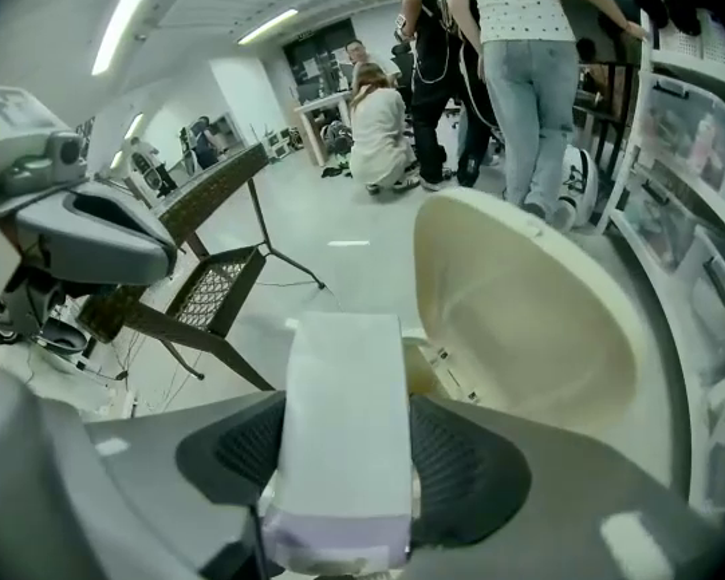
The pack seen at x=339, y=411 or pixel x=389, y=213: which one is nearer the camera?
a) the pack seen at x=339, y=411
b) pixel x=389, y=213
a

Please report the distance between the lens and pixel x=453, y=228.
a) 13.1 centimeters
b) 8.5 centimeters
a

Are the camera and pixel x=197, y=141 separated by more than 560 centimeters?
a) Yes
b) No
b

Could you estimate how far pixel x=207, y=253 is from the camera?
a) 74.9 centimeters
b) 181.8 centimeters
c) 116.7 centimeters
a

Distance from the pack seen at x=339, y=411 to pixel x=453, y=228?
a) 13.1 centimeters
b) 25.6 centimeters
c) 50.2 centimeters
a

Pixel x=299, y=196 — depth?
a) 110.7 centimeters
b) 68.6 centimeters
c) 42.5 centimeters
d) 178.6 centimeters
d

